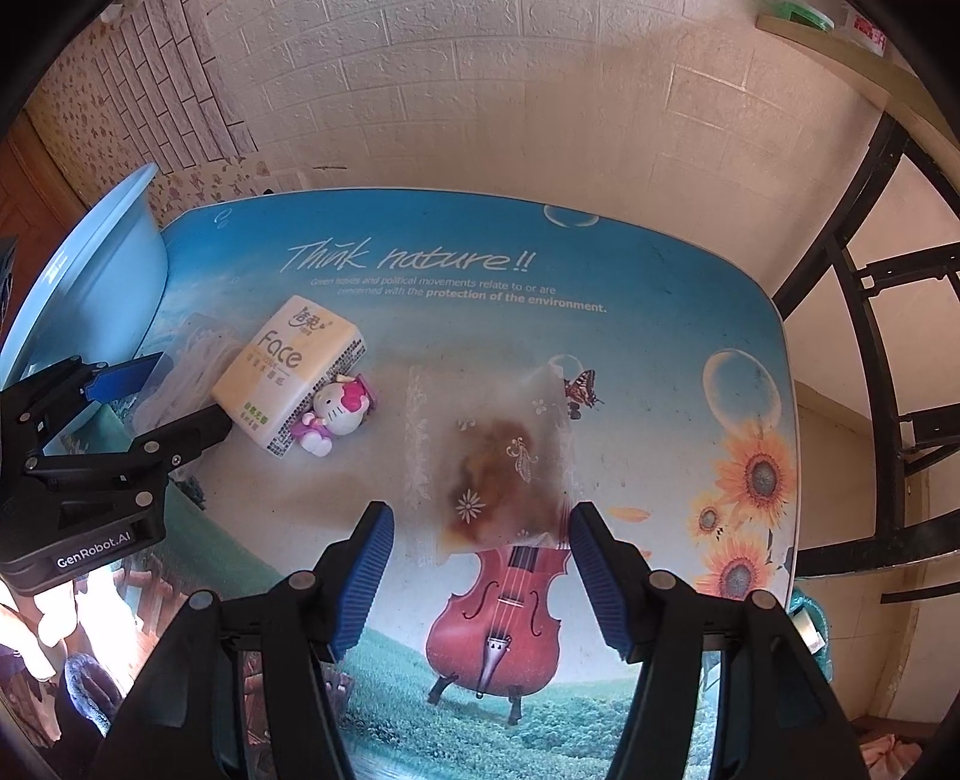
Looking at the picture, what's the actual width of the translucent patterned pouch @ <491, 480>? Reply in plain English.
The real-world width of the translucent patterned pouch @ <491, 480> is close to 6.6 cm.
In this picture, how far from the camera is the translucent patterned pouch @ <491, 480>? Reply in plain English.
From where the picture was taken, the translucent patterned pouch @ <491, 480> is about 14.0 cm away.
